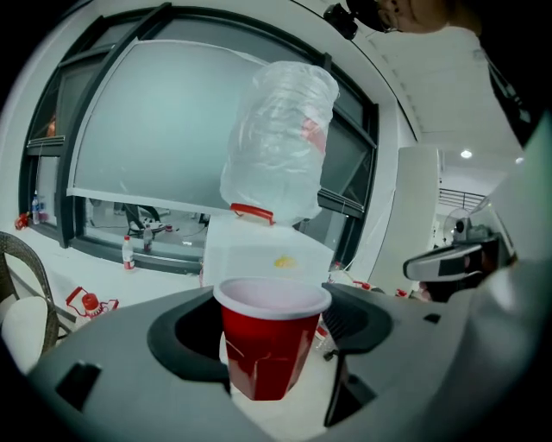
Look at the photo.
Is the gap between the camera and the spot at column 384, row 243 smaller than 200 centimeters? yep
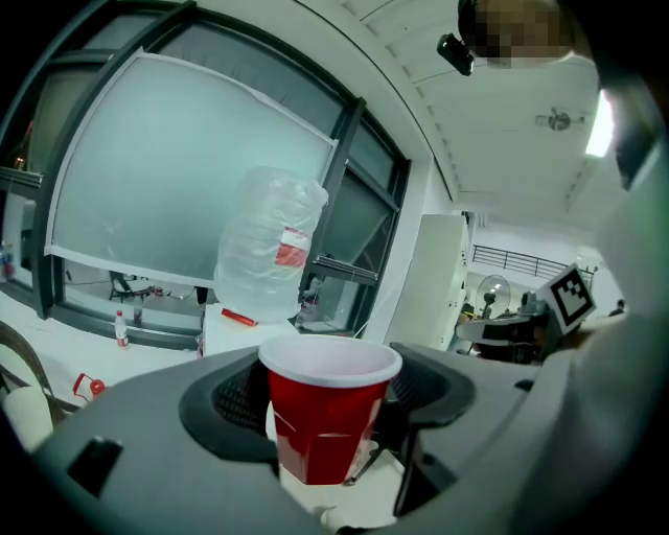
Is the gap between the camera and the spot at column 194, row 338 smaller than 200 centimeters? yep
